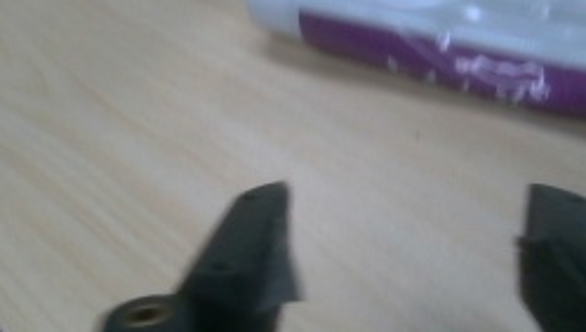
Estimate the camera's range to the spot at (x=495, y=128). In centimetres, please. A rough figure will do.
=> 16 cm
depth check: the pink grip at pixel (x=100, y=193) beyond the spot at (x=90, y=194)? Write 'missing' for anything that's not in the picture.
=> missing
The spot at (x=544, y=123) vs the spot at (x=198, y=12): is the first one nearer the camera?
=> Yes
